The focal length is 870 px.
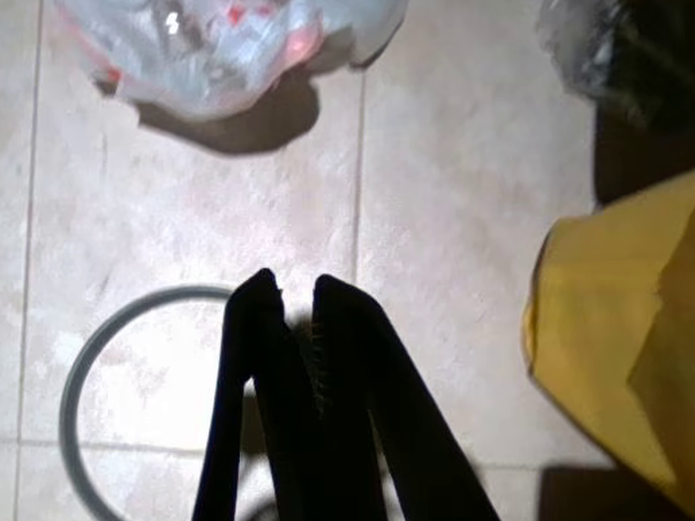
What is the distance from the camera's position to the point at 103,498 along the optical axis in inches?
30.04

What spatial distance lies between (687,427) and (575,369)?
11.3 cm

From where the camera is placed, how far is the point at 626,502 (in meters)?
0.820

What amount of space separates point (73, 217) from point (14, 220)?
0.056 m

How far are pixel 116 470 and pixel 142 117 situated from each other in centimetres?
32.9

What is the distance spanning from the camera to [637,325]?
26.59 inches

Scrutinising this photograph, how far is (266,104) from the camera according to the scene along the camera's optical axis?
0.817 m

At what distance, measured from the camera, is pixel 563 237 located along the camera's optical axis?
2.544ft

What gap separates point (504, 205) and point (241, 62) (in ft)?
1.113

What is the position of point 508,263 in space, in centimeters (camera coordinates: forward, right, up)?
(82.6, 14.3, -0.5)

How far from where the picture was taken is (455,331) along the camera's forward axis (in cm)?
81.4

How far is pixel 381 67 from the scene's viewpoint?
834 millimetres

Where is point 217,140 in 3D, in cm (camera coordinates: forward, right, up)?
(80.9, -12.4, 11.0)

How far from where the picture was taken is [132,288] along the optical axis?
0.786 m

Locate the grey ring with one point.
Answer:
[66, 427]
